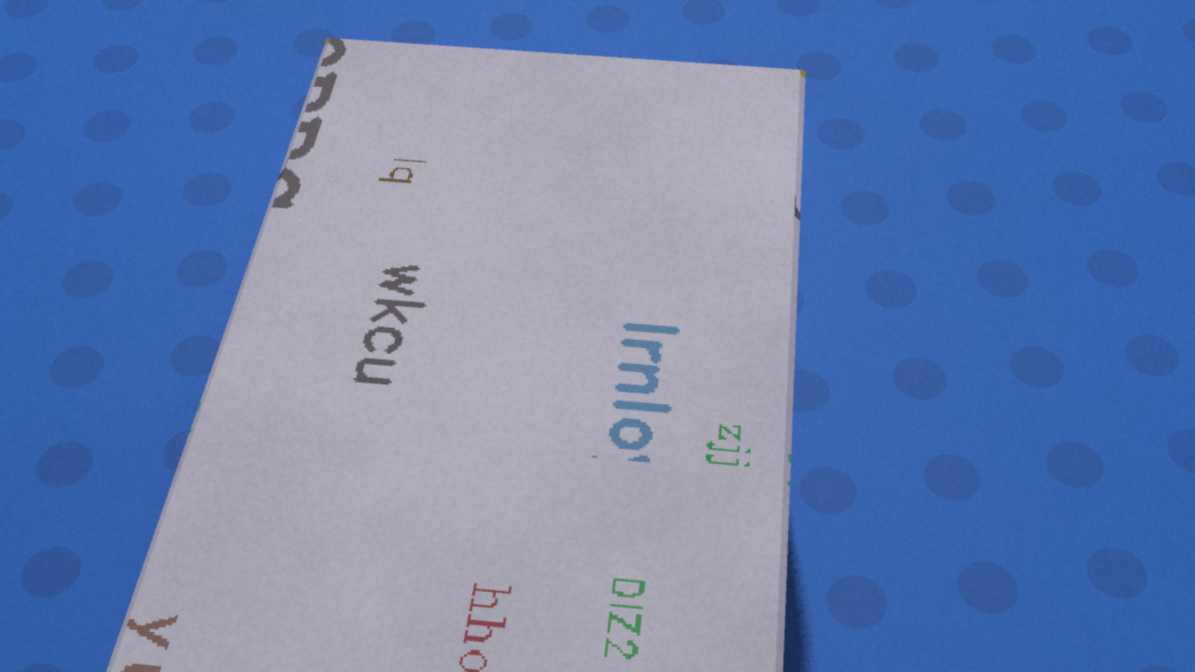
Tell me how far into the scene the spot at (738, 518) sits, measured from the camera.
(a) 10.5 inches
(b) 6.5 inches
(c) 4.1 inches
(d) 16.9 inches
(b)
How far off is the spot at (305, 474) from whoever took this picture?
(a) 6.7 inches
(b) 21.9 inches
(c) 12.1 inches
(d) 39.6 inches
(a)
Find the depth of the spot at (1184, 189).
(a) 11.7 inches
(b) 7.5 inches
(a)
